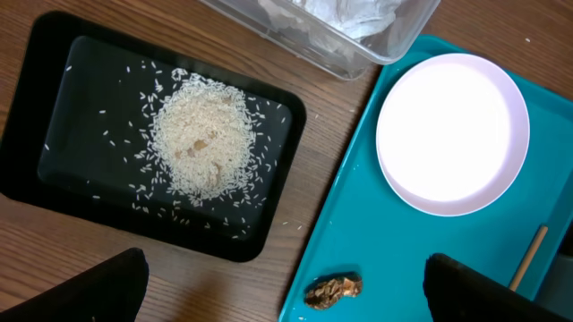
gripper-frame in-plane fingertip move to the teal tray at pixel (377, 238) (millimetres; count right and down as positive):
111, 169
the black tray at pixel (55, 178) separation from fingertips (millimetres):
336
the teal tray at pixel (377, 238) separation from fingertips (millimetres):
290
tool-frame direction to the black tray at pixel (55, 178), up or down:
down
